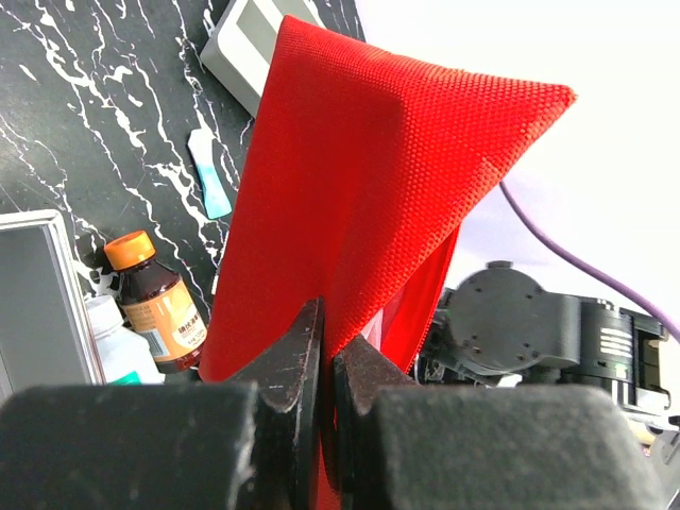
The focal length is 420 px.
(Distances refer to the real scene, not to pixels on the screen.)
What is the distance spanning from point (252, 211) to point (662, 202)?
638 mm

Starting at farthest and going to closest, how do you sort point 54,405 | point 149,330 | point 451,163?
point 149,330 > point 451,163 > point 54,405

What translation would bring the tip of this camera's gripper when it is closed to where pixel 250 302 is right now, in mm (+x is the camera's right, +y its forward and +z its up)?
(-30, 12, 2)

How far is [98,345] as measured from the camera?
252 mm

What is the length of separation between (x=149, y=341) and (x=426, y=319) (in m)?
0.201

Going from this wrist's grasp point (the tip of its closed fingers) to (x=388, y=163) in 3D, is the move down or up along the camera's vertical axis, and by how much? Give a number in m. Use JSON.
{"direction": "up", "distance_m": 0.041}

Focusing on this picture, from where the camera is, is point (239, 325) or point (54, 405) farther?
point (239, 325)

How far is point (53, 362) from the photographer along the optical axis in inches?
7.36

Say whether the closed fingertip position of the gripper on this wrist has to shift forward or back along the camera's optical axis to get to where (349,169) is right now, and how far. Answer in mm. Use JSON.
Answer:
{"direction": "back", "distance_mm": 31}

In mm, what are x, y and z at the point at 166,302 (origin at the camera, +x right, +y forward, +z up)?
(-112, 280, -30)

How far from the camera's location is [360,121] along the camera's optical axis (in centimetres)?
11.4

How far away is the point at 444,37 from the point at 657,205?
379 mm

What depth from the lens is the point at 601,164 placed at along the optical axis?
58.0cm

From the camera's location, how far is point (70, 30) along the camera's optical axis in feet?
0.901

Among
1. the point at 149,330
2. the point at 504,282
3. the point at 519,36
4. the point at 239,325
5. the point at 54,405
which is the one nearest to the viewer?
the point at 54,405

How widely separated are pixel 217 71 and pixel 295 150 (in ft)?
0.891

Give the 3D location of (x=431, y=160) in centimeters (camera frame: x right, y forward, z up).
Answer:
(2.2, 9.2, 2.1)

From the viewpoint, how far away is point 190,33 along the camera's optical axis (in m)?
0.352

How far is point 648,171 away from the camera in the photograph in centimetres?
55.7

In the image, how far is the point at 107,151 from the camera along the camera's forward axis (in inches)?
11.51

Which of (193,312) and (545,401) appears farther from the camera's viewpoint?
(193,312)

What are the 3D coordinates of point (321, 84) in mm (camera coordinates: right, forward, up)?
(-3, 127, 53)

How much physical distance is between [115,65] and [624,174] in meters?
0.628

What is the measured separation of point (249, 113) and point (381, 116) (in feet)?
1.088

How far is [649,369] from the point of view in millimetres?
277

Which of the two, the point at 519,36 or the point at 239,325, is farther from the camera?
the point at 519,36

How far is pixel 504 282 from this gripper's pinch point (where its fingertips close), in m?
0.129
